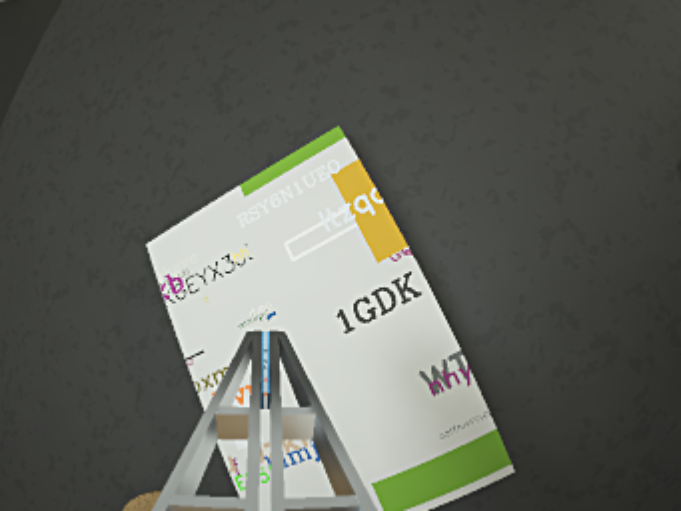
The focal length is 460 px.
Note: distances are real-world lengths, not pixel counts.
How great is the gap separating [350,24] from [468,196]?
13.5 cm

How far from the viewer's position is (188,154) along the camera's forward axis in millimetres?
280

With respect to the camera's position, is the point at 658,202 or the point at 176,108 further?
the point at 176,108

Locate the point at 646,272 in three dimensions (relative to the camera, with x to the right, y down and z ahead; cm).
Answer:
(16.0, 1.0, 20.2)

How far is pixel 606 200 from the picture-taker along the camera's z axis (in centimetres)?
21.3

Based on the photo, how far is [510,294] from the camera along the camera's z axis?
0.218 meters

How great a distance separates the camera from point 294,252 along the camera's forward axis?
0.730ft

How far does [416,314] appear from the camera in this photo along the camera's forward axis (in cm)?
20.3

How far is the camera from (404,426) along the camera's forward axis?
7.68 inches

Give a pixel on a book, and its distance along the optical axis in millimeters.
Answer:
(344, 328), 210 millimeters

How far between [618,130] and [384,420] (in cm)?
19.6

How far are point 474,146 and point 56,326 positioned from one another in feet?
0.997

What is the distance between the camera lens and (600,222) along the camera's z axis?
0.697 ft

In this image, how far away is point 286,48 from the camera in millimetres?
276

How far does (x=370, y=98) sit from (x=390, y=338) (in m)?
0.138

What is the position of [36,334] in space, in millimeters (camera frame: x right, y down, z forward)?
(-228, 63, 288)
